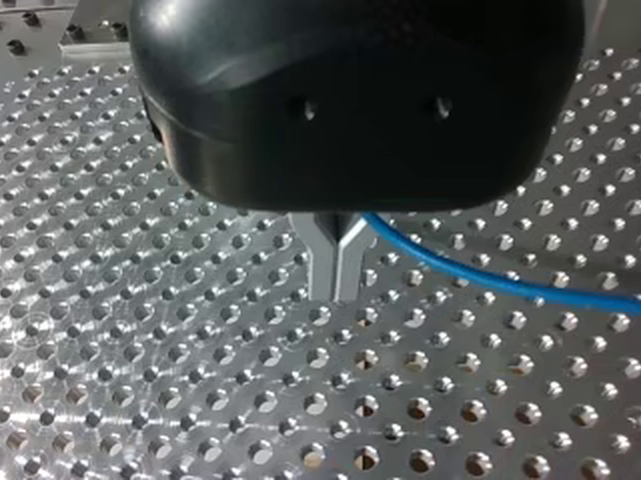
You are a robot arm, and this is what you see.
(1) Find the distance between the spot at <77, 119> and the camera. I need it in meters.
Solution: 0.356
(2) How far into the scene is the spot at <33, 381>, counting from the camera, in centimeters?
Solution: 25.6
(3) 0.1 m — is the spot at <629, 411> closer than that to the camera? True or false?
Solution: False
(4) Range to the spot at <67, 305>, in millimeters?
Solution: 278
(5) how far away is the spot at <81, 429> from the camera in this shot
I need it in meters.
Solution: 0.242
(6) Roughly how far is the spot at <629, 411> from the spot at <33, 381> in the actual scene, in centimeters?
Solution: 24.0
